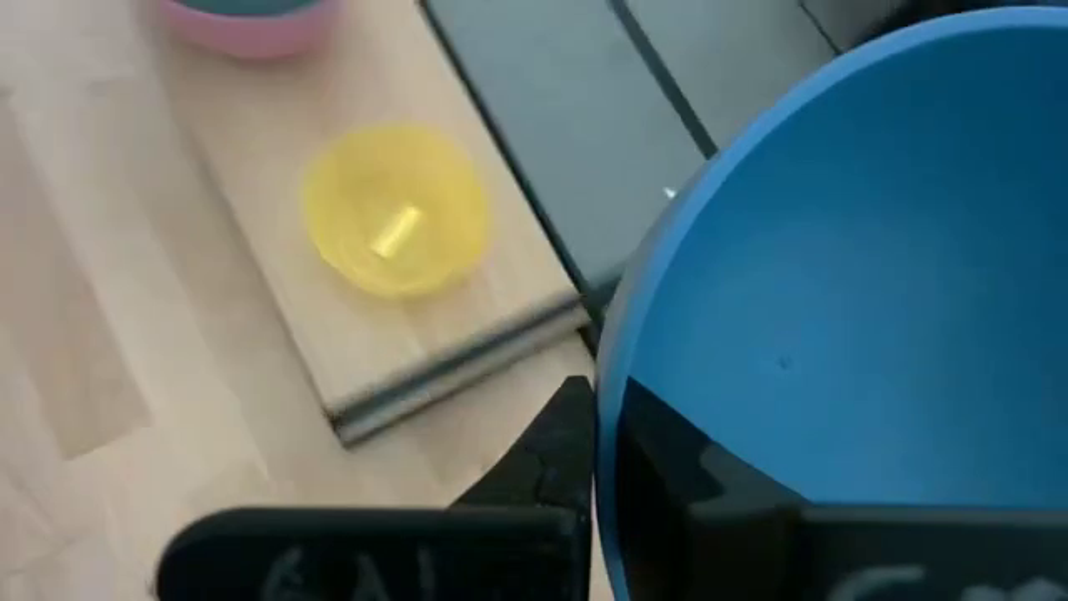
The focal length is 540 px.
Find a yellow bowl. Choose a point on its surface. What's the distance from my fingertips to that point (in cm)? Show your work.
Where the fingertips would meet: at (588, 396), depth ≈ 10.9 cm
Yellow bowl: at (394, 194), depth ≈ 38.7 cm
Forward = object depth - fingertip depth = 38.7 - 10.9 = 27.8 cm
Right of the fingertips ≈ -11.3 cm
Down from the fingertips ≈ -9.8 cm
Total distance = sqrt(forward^2 + right^2 + down^2) = sqrt(27.8^2 + (-11.3)^2 + (-9.8)^2) = 31.6 cm
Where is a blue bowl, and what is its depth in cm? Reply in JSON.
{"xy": [840, 323], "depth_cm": 14.3}
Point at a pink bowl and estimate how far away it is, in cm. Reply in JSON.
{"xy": [264, 35], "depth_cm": 34.4}
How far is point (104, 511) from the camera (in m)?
0.32
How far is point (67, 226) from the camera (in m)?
0.35
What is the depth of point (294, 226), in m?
0.36
